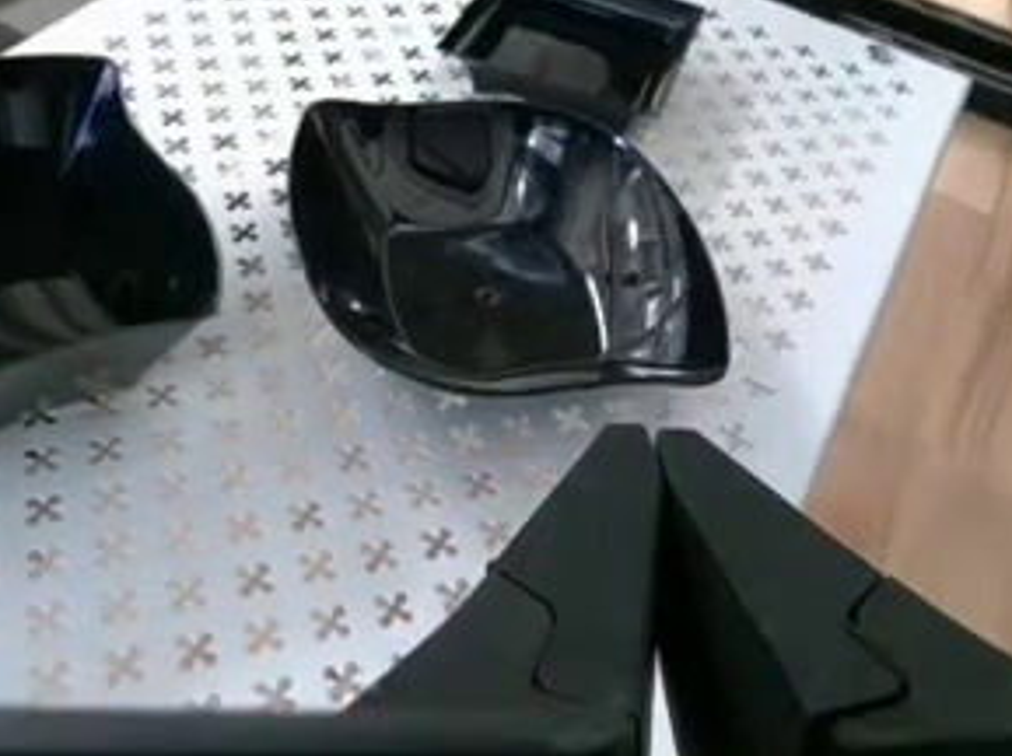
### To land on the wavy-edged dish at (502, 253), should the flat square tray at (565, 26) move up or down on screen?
down

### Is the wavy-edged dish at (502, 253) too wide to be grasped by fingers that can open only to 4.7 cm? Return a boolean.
True

